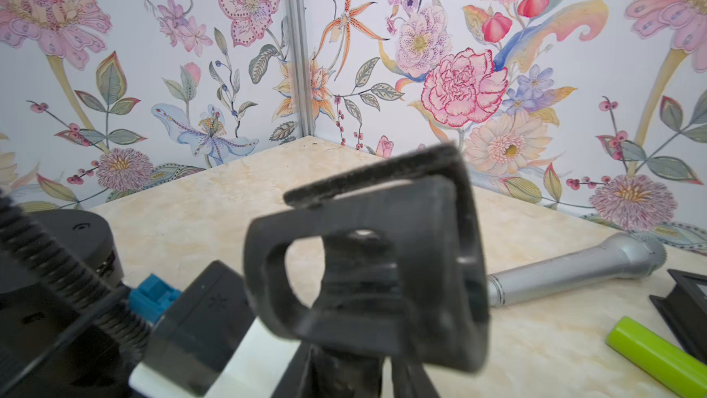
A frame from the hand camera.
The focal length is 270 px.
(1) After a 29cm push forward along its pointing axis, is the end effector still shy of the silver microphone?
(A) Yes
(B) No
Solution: B
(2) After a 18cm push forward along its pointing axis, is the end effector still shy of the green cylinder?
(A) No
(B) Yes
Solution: A
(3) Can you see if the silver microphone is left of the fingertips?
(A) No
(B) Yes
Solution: A
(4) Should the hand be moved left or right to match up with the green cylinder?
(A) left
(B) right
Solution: B
